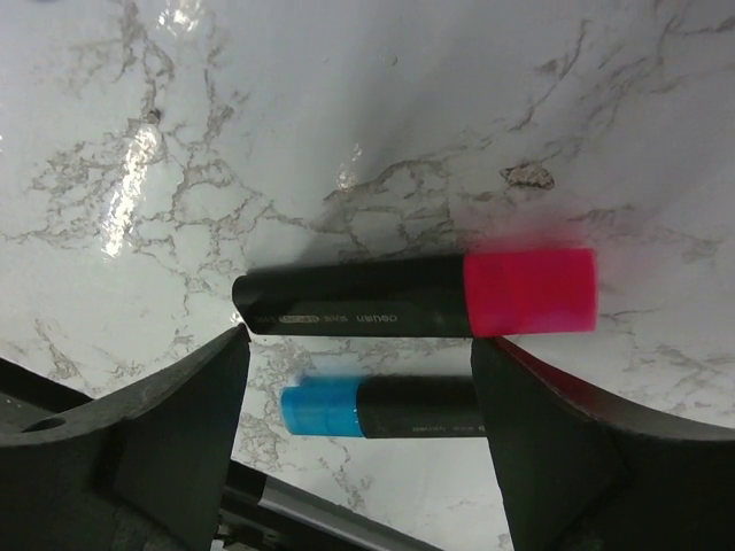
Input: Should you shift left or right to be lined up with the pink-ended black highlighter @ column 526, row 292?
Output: From what I can see, right.
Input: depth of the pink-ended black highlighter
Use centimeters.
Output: Looks like 11.6 cm.
